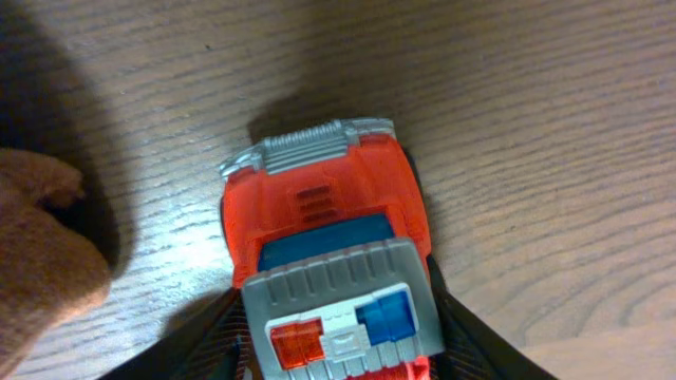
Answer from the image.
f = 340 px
**Question:** What's the range from the camera to the truck at (323, 201)?
**Answer:** The truck at (323, 201) sits about 3.6 inches away.

**Question:** Between the spot at (645, 181) and the spot at (278, 316), which is further from where the shot was taken?
**Answer:** It would be the spot at (645, 181).

**Question:** is the spot at (465, 274) behind the spot at (411, 295) depth-wise
**Answer:** Yes.

**Question:** How far from the truck at (323, 201) is the spot at (645, 181)?
**Answer:** Estimated: 5.5 inches.

**Question:** Tell me the distance between the spot at (465, 274) and the spot at (411, 295).
**Answer:** About 3.4 inches apart.

**Question:** In this picture, how far from the camera is the spot at (467, 240)?
**Answer:** 5.6 inches from the camera.

**Question:** distance from camera to the spot at (594, 188)?
**Answer:** Roughly 5.5 inches.

**Question:** Where along the depth axis is the spot at (129, 298), counting from the camera?
**Answer:** Its depth is about 5.5 inches.

